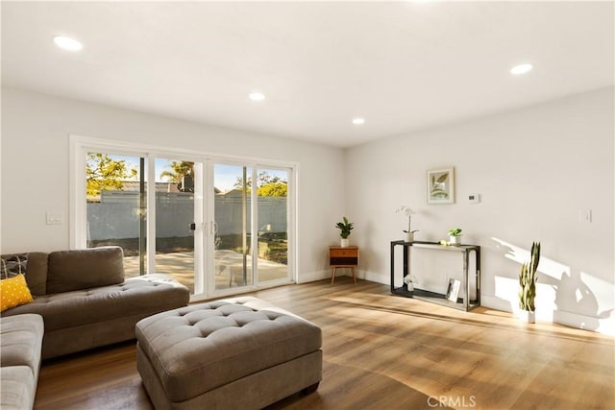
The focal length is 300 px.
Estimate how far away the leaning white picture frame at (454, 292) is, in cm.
386.2
